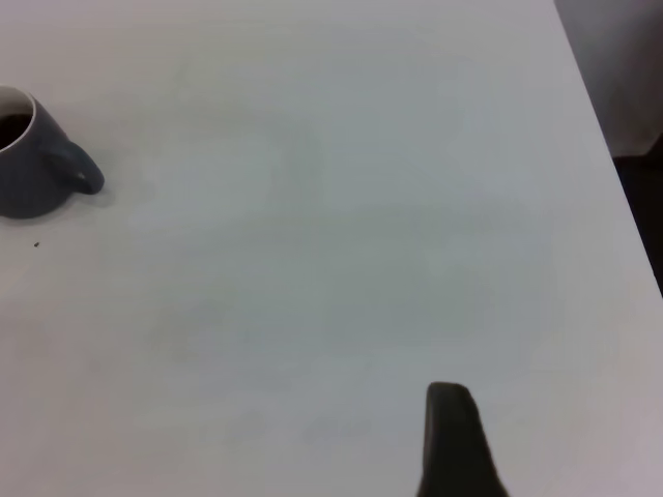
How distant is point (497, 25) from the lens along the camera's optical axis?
0.677 m

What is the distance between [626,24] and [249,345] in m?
0.840

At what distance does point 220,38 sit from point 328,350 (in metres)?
0.370

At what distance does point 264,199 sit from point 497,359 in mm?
242

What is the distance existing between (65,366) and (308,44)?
39.8 centimetres

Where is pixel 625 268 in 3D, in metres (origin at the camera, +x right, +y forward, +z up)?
(0.249, 0.529, -0.012)

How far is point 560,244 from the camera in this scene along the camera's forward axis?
21.30 inches

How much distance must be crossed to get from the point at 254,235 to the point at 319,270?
0.221 ft

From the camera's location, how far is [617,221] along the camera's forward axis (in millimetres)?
553

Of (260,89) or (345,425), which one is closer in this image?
(345,425)

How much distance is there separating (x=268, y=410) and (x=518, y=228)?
0.865 feet

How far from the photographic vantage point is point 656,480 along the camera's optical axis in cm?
44.4

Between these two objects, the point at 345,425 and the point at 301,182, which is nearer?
the point at 345,425

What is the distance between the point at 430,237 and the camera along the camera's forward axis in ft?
1.791

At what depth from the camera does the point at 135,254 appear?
0.541 metres

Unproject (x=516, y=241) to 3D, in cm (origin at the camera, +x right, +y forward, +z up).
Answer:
(16.4, 54.3, 1.0)

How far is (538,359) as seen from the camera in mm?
490

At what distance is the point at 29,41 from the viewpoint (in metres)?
0.671

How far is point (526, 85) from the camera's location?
2.077ft

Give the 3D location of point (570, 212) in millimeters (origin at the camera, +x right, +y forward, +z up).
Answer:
(215, 557, 36)
